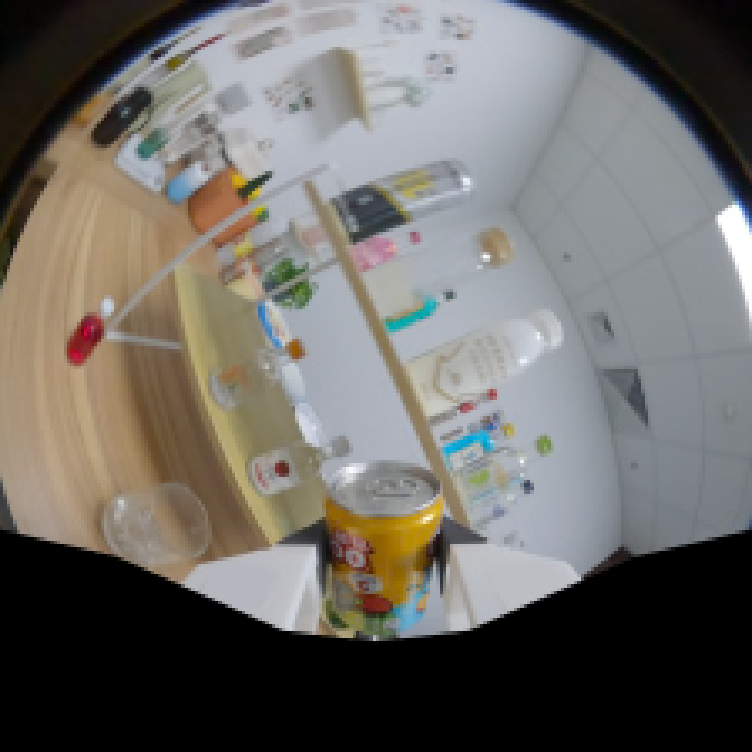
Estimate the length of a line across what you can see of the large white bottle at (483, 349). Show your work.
Actual span ≈ 4.7 cm
Edges: (473, 329), (499, 380)
Span in pixels = sqrt((499 - 473)^2 + (380 - 329)^2) = 57 px
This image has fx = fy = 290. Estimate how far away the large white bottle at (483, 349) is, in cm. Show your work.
Distance from the camera = focal length * actual span / span in pixels = 290 * 4.7 / 57 = 23.9 cm
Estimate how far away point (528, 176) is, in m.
1.530
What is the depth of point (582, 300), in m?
1.748
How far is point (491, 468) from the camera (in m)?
0.221
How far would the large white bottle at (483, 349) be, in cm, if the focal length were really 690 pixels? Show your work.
Distance from the camera = focal length * actual span / span in pixels = 690 * 4.7 / 57 = 56.9 cm
